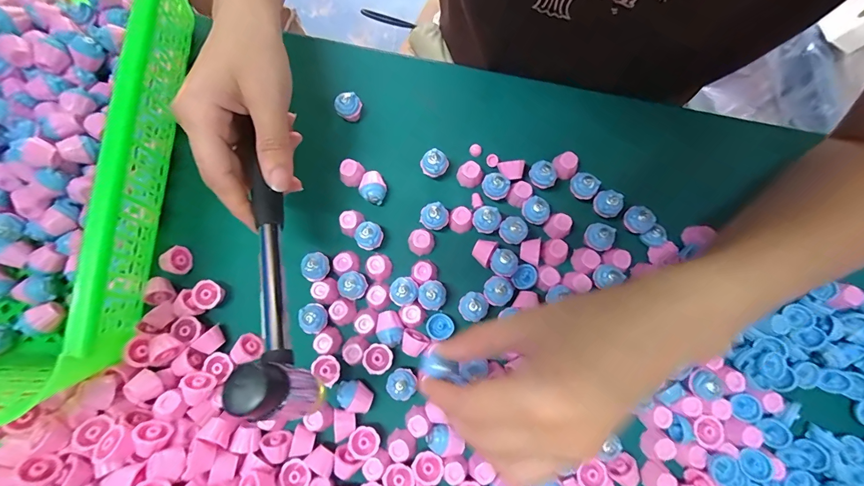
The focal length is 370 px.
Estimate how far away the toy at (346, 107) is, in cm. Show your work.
Edge pixels: (349, 91), (349, 122)
True size: about 2.5 cm
Size in pixels = 122 - 91 = 31 px
Depth = focal length * true size / size in pixels = 370 * 2.5 / 31 = 29.8 cm
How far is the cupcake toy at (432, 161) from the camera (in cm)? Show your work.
Edge pixels: (441, 151), (427, 176)
True size: about 2.3 cm
Size in pixels = sqrt((441 - 427)^2 + (176 - 151)^2) = 29 px
Depth = focal length * true size / size in pixels = 370 * 2.3 / 29 = 29.3 cm
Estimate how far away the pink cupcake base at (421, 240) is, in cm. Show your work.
Edge pixels: (407, 242), (435, 242)
True size: about 2.1 cm
Size in pixels = 435 - 407 = 28 px
Depth = focal length * true size / size in pixels = 370 * 2.1 / 28 = 27.8 cm
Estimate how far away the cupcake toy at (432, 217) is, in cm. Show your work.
Edge pixels: (419, 216), (449, 216)
True size: about 2.2 cm
Size in pixels = 449 - 419 = 30 px
Depth = focal length * true size / size in pixels = 370 * 2.2 / 30 = 27.1 cm
